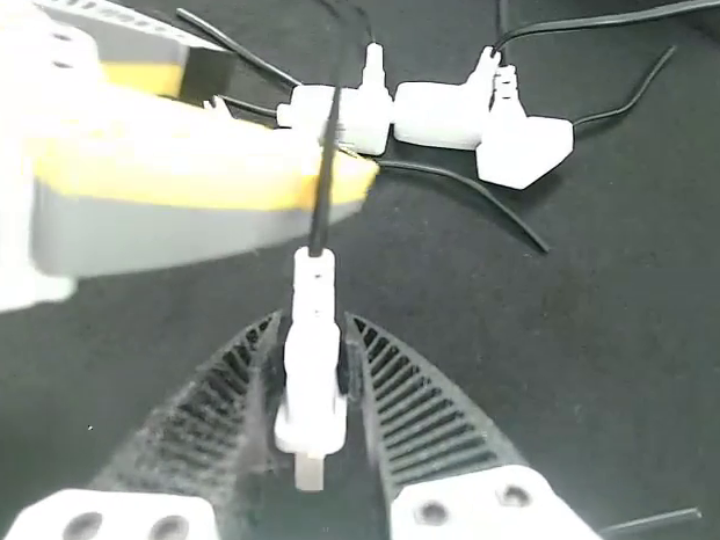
From the viewpoint of this photo, the white connector @ x=310, y=382 is 109 millimetres away.
In the real scene, the white connector @ x=310, y=382 and pixel x=651, y=196 are separated by 271 millimetres, point to point.
Along the camera's viewing axis, pixel x=104, y=358 is 223 millimetres out.
